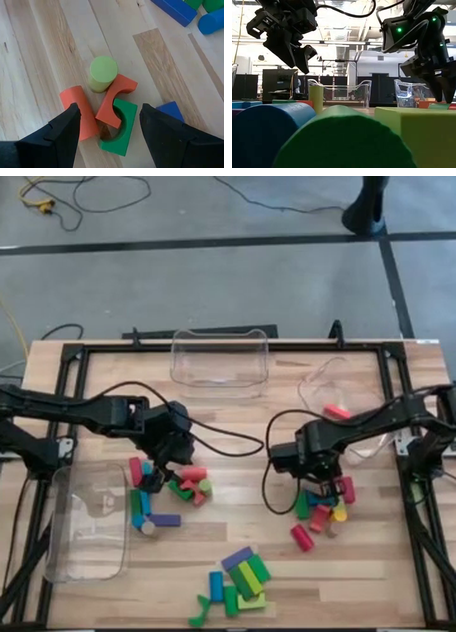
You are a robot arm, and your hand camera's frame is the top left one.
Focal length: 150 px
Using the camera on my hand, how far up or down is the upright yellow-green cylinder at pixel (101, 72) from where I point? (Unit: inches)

0.6 inches up.

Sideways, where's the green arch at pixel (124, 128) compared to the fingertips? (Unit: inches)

0.9 inches right.

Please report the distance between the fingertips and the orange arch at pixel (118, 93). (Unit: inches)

3.3 inches.

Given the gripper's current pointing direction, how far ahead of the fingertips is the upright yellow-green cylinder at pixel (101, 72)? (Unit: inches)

2.1 inches.

